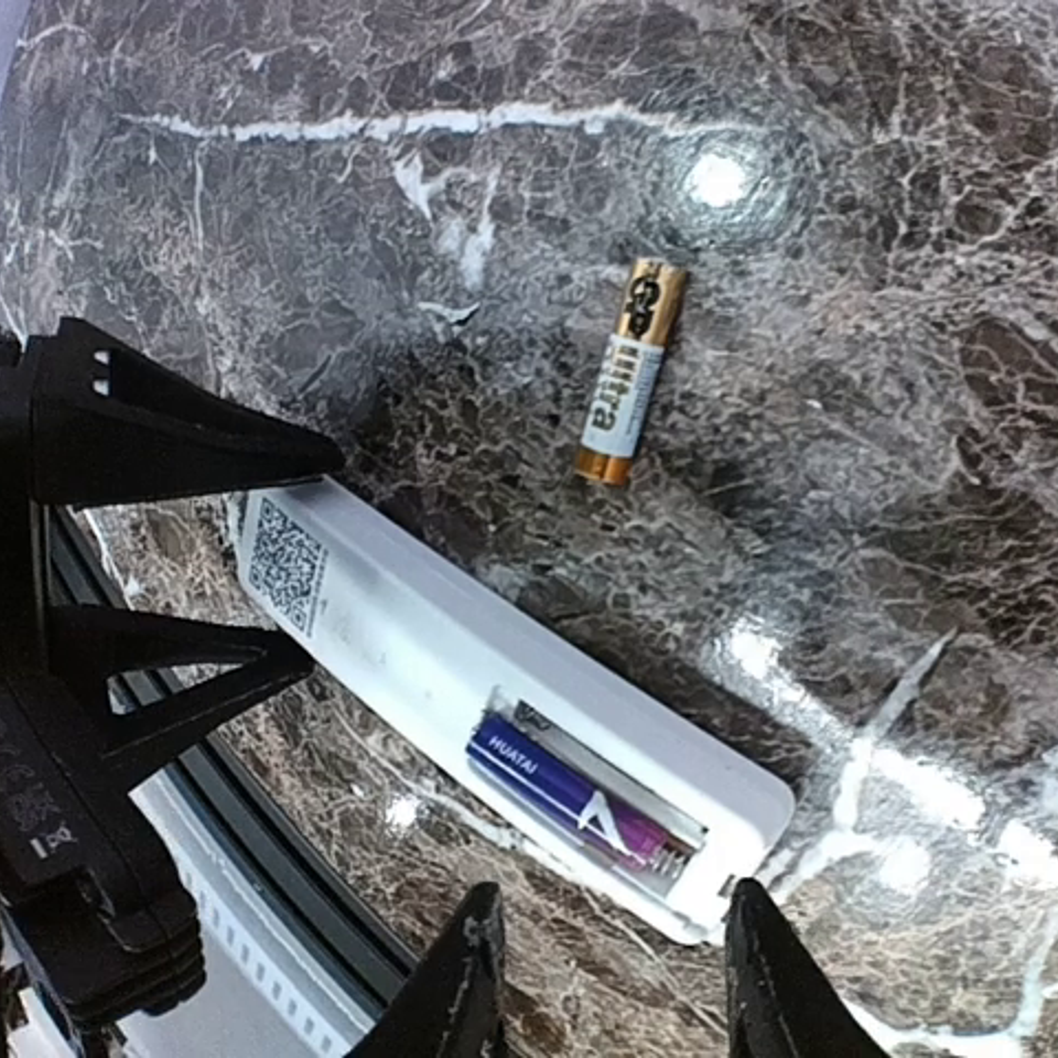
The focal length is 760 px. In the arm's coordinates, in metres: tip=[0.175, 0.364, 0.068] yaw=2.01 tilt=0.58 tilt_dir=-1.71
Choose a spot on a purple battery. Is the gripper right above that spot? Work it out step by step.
Purple battery: at (503, 750)
Spot straight below the gripper: (721, 796)
Gap right in the image ≈ -0.043 m
Gap up in the image ≈ 0.003 m
Image right, in the arm's axes = (cos(yaw), sin(yaw)) = (cos(2.01), sin(2.01)) = (-0.425, 0.905)
Image up, in the arm's axes = (-sin(yaw), cos(yaw)) = (-0.905, -0.425)
Move = gap right · image right + gap up · image up = -0.043 · (-0.425, 0.905) + 0.003 · (-0.905, -0.425) = (0.016, -0.040) m
New position = tip + move = (0.175, 0.364) + (0.016, -0.040) = (0.191, 0.324) m
Length of the move = √(0.016² + (-0.040)²) = 0.043 m
Lined up (within 0.02 m)? 0.043 ≥ 0.02, so no
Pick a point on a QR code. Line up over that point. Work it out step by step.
QR code: at (287, 556)
Spot straight below the gripper: (721, 796)
Gap right in the image ≈ -0.110 m
Gap up in the image ≈ 0.035 m
Image right, in the arm's axes = (cos(yaw), sin(yaw)) = (cos(2.01), sin(2.01)) = (-0.425, 0.905)
Image up, in the arm's axes = (-sin(yaw), cos(yaw)) = (-0.905, -0.425)
Move = gap right · image right + gap up · image up = -0.110 · (-0.425, 0.905) + 0.035 · (-0.905, -0.425) = (0.015, -0.114) m
New position = tip + move = (0.175, 0.364) + (0.015, -0.114) = (0.190, 0.250) m
Length of the move = √(0.015² + (-0.114)²) = 0.115 m
Already lined up (within 0.02 m)? 0.115 ≥ 0.02, so no
